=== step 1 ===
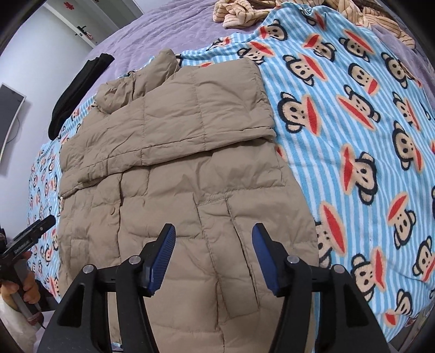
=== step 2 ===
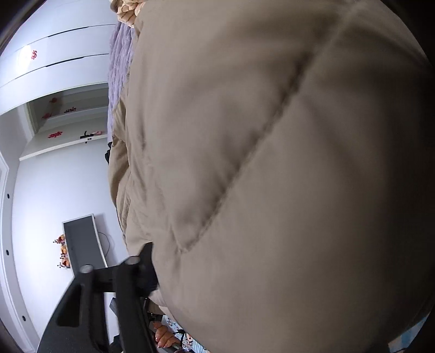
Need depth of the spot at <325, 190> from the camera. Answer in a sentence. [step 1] The camera is separated from the spot at <325, 190> by 18.4 cm.
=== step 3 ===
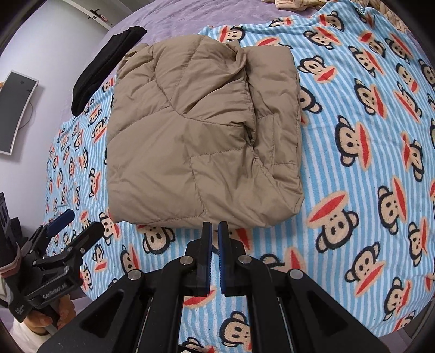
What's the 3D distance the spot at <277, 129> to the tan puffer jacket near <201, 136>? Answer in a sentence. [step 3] A straight line from the spot at <277, 129> to the tan puffer jacket near <201, 136> would be 7.4 cm long.
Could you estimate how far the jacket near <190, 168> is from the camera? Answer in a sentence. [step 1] The z-distance from the camera to the jacket near <190, 168> is 21.8 cm.
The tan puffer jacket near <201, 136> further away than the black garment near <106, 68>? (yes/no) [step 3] No
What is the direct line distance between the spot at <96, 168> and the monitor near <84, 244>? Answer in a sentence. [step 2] Between the spot at <96, 168> and the monitor near <84, 244>, the distance is 104.0 cm.
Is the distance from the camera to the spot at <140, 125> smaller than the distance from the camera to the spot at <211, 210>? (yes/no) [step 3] No
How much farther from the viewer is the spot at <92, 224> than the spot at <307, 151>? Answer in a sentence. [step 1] Taking the spot at <307, 151> as the reference, the spot at <92, 224> is farther away by 3.2 cm.
